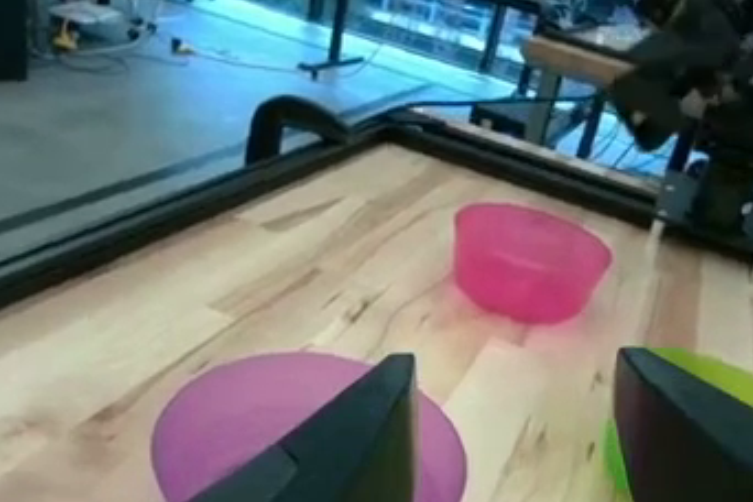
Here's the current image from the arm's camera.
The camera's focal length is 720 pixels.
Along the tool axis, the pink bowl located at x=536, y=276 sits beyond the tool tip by 35 centimetres.
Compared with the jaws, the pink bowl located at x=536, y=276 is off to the right.
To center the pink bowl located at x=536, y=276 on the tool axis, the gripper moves 5 centimetres right and 12 centimetres down.
